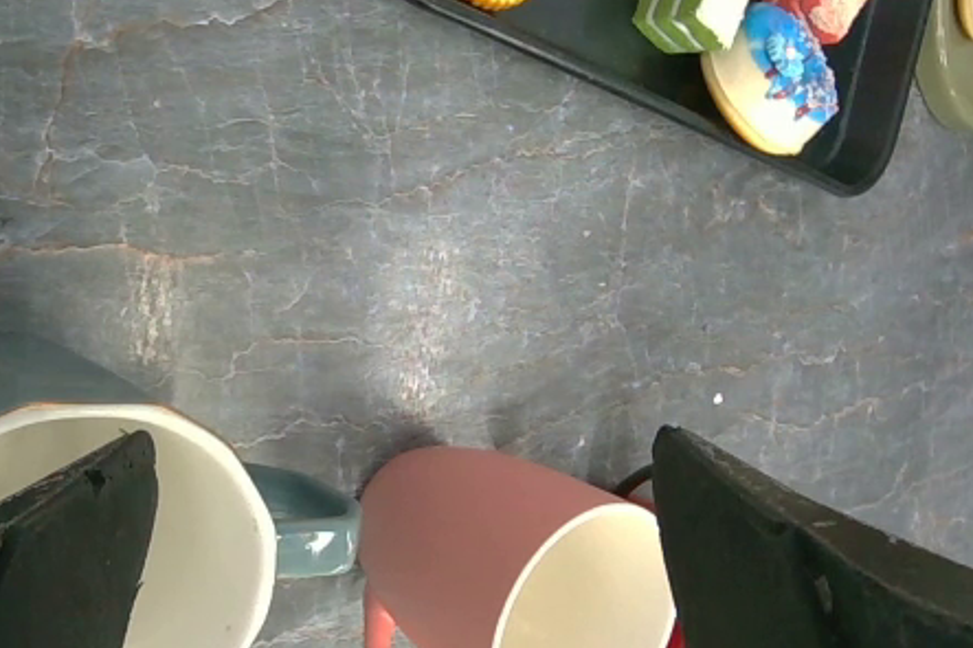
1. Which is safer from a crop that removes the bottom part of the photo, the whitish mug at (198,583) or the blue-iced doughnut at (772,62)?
the blue-iced doughnut
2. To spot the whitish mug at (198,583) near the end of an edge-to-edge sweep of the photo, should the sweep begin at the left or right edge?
right
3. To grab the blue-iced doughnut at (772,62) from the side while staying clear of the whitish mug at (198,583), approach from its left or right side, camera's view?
right
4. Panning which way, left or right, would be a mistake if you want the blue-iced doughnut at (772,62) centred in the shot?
left
